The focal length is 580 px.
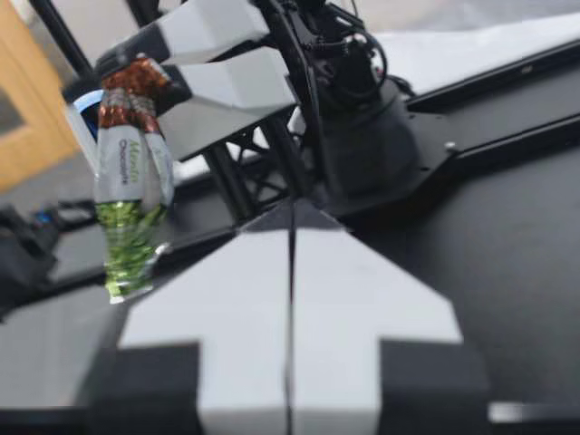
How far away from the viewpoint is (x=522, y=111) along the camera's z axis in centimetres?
64.9

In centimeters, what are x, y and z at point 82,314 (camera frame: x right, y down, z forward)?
(-23.9, 10.3, 67.5)

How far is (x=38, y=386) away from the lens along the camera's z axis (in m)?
0.591

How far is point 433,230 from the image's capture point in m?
0.545

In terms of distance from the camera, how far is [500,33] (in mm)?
852

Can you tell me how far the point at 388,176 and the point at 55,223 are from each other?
0.535m

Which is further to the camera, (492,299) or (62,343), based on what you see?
(62,343)

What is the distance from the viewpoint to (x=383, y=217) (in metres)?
0.590

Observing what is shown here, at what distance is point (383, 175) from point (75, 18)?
1.532ft

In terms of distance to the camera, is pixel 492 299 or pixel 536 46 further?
pixel 536 46

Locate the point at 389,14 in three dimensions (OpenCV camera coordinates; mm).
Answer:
(173, -360, 982)

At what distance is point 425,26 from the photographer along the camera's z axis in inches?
37.65

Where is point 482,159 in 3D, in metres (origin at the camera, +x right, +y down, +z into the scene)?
(0.202, -0.070, 0.599)

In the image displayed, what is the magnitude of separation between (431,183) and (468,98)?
0.193 metres

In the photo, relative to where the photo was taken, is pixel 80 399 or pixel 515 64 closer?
pixel 80 399

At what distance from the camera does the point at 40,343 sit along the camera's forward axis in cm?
65.8

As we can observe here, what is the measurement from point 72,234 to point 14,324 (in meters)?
0.194

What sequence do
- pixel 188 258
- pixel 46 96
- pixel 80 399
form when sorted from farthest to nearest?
pixel 46 96 > pixel 188 258 > pixel 80 399

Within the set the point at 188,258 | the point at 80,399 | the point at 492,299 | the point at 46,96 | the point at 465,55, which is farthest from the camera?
the point at 46,96

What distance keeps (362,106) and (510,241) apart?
0.205 metres

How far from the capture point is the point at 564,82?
665 mm

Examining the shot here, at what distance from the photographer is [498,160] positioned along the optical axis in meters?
0.596

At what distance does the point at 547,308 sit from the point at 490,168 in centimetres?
21.1
